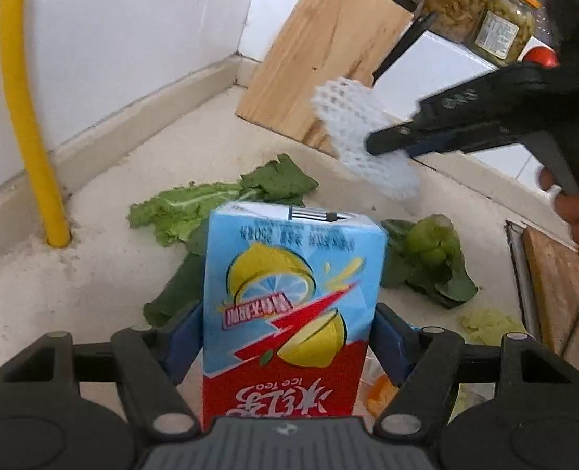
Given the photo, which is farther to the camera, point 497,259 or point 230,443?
point 497,259

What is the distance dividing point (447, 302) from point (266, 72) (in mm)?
303

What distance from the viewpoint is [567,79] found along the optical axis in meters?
0.148

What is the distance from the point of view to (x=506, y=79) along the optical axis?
0.173m

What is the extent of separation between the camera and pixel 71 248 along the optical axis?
0.252m

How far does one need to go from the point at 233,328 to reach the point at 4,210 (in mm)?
208

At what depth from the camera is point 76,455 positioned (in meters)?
0.048

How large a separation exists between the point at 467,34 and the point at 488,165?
0.602 ft

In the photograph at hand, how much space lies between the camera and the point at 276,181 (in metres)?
0.334

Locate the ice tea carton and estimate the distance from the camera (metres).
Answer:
(292, 304), 0.116 metres

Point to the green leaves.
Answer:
(221, 196)

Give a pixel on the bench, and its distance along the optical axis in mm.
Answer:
(23, 289), 214 mm

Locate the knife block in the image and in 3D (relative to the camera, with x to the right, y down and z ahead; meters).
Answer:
(325, 50), at (0.039, -0.192, 0.374)

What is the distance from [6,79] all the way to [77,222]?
0.417 feet

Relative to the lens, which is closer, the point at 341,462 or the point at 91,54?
the point at 341,462

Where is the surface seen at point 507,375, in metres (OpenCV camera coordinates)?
(0.046, 0.030, 0.070)

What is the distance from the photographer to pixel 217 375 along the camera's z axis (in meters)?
0.120

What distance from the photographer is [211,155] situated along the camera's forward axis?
381 millimetres

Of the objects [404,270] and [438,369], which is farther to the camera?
[404,270]

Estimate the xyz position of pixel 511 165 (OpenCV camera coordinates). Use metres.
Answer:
(0.311, -0.094, 0.479)

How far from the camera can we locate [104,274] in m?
0.247
